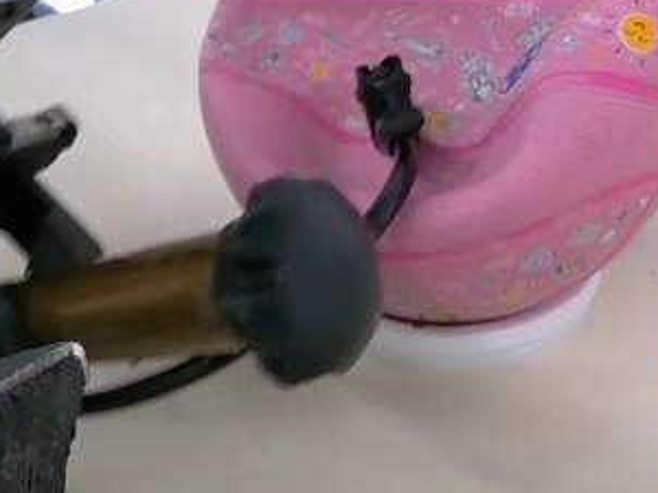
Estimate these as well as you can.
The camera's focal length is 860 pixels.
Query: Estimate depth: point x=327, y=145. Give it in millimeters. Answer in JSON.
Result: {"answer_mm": 306}
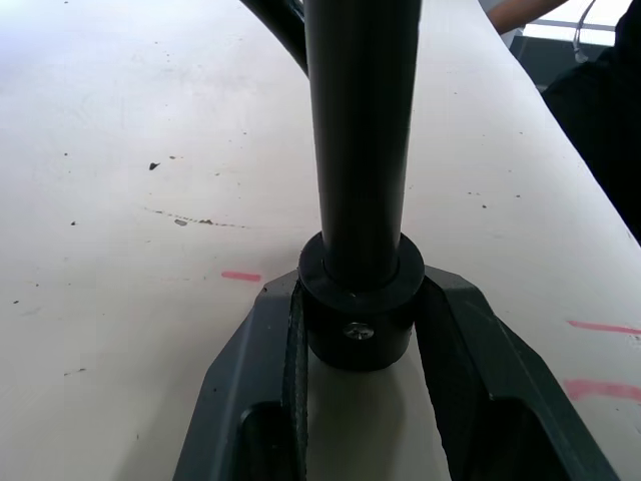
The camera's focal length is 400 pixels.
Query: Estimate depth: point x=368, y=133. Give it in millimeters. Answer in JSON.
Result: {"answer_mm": 60}
